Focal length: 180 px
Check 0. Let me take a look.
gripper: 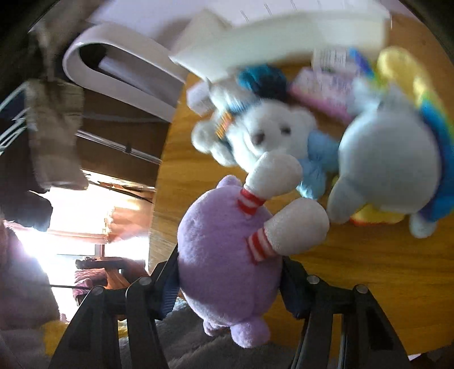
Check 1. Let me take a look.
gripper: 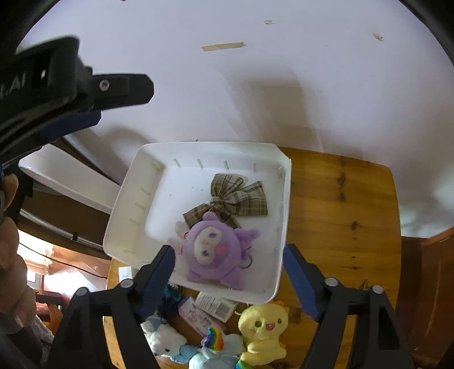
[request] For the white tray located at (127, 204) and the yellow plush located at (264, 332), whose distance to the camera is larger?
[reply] The white tray
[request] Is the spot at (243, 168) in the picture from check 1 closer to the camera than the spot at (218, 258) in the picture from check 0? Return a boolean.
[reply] False
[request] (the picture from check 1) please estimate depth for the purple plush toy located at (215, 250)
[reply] Around 24.4 centimeters
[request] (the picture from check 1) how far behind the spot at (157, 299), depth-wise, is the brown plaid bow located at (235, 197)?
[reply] Around 24.8 centimeters
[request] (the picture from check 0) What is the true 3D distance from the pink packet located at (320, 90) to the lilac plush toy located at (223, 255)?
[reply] Around 17.9 centimeters
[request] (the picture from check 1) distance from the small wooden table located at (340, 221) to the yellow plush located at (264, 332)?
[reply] Around 23.3 centimeters
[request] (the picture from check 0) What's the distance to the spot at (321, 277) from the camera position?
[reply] Around 13.5 centimeters
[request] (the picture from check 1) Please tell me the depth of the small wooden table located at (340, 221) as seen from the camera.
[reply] Around 27.7 centimeters
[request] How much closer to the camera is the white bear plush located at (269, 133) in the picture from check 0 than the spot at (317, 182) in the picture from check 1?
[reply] 19.6 centimeters
